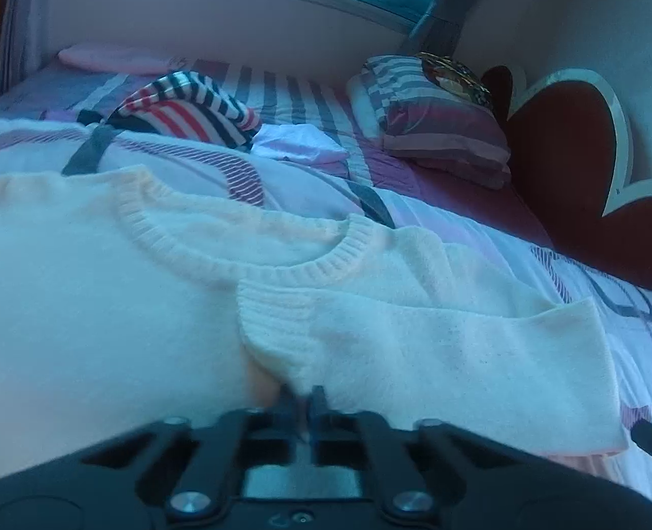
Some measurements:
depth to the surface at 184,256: 194 millimetres
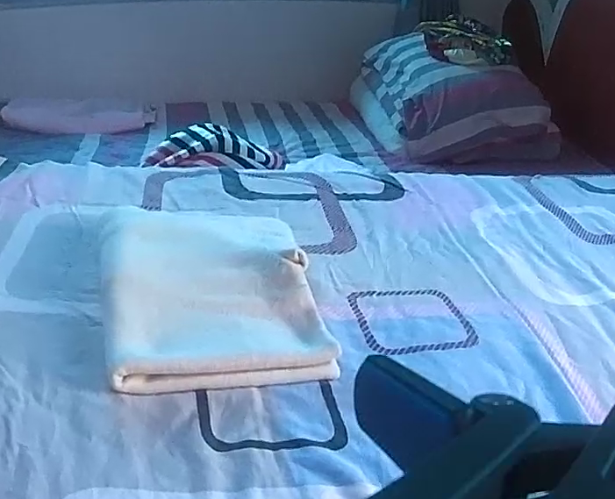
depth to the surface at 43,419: 446 millimetres
